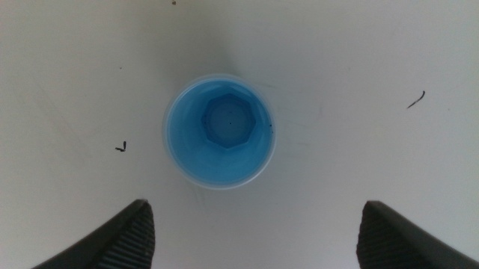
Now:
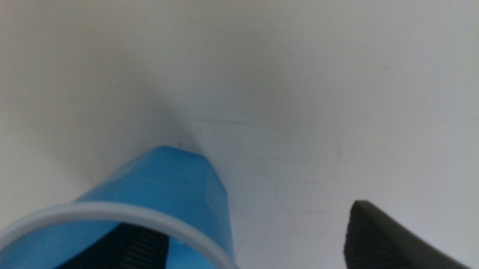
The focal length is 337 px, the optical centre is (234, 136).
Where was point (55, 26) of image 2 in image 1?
[194, 26]
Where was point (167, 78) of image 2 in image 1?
[240, 58]
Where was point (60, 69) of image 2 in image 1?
[191, 46]
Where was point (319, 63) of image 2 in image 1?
[313, 62]
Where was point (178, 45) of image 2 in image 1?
[248, 43]
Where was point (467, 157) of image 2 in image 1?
[381, 121]
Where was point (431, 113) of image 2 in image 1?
[364, 95]
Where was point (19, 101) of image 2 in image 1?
[167, 58]
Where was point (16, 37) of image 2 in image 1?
[175, 28]
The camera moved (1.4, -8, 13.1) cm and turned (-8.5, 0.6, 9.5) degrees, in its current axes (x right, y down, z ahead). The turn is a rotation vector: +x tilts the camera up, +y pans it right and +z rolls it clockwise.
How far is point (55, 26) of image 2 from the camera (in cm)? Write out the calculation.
Same point in image 1: (194, 26)
Lens distortion: small
Corrected for the turn = (194, 26) rotated by (8.5, -0.6, -9.5) degrees = (165, -23)
Disparity in x = 165 - 55 = 110 px
Pixels from centre = 165 - 234 = -69 px
Depth = (focal length * move right - pixels from centre * move ahead) / disparity = (337 * 1.4 - (-69) * 13.1) / 110 = (471.8 - (-903.9)) / 110 = 1375.7 / 110 = 12.5 cm
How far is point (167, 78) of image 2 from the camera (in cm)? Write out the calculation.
Same point in image 1: (240, 58)
Lens distortion: small
Corrected for the turn = (240, 58) rotated by (8.5, -0.6, -9.5) degrees = (219, 4)
Disparity in y = 4 - 78 = -74 px
Pixels from centre = 4 - 136 = -132 px
Depth = (focal length * move down - pixels from centre * move ahead) / disparity = (337 * (-8) - (-132) * 13.1) / (-74) = (-2696 - (-1729.2)) / (-74) = -966.8 / (-74) = 13.1 cm
